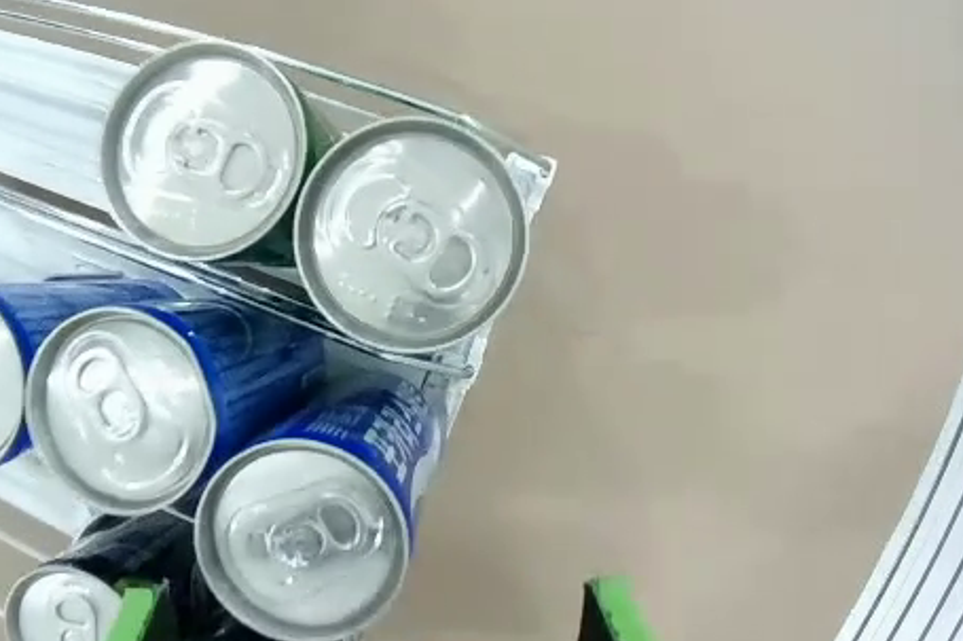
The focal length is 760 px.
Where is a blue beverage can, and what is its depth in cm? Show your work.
Location: (303, 525)
Opposite edges: (216, 475), (413, 531)
Span in pixels = √((413 − 216)² + (531 − 475)²) = 205 px
Real span ≈ 4.8 cm
Distance = focal length × real span ÷ span in pixels = 760 × 4.8 ÷ 205 = 17.8 cm
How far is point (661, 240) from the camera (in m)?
0.29
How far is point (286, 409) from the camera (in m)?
0.24
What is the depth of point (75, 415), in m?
0.18
